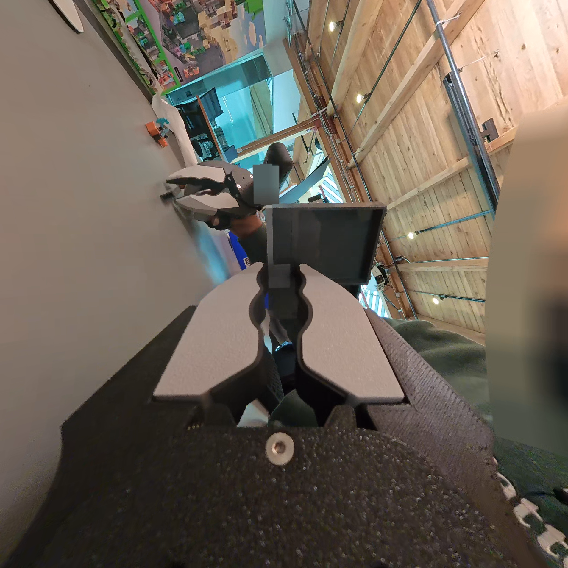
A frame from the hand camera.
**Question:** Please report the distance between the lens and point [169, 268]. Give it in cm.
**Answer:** 22.9 cm.

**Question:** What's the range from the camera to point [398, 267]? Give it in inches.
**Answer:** 196.7 in.

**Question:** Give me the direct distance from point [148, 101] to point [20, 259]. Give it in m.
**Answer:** 0.483 m.

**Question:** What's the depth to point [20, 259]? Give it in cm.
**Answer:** 9.6 cm.

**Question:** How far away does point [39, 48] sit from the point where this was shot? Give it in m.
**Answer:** 0.168 m.

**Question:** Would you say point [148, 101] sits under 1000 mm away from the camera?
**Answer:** Yes.

